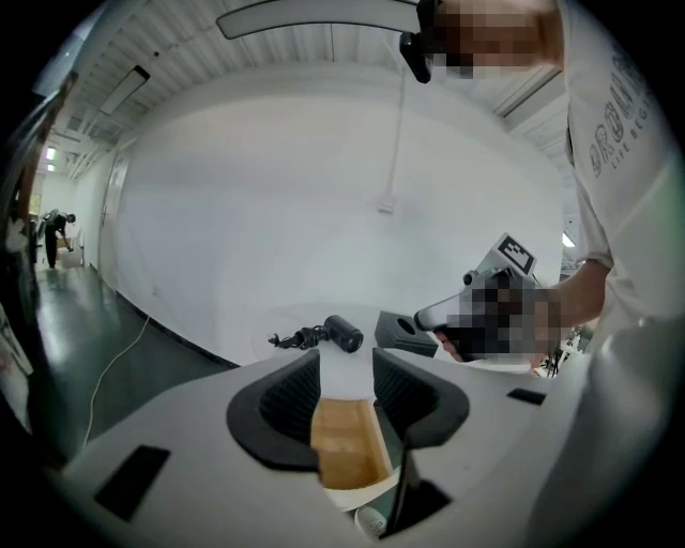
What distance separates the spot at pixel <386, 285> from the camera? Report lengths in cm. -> roughly 86.3 centimetres
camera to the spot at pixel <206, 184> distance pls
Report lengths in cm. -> roughly 82.1 centimetres
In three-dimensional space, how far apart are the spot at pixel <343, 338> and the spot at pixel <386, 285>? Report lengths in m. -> roughly 0.521 metres
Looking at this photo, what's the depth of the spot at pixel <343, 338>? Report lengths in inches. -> roughly 16.3 inches
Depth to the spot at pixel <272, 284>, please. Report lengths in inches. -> roughly 34.7 inches
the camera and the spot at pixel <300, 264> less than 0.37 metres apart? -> nope
